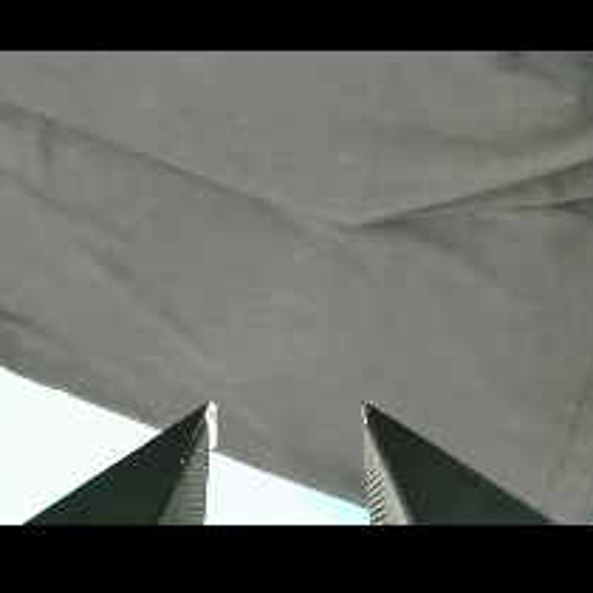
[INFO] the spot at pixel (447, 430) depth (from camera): 31 centimetres
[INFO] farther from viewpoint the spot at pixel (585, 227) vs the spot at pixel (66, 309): The spot at pixel (66, 309)
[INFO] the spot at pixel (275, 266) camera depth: 32 centimetres
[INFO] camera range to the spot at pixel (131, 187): 33 centimetres
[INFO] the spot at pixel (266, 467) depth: 34 centimetres
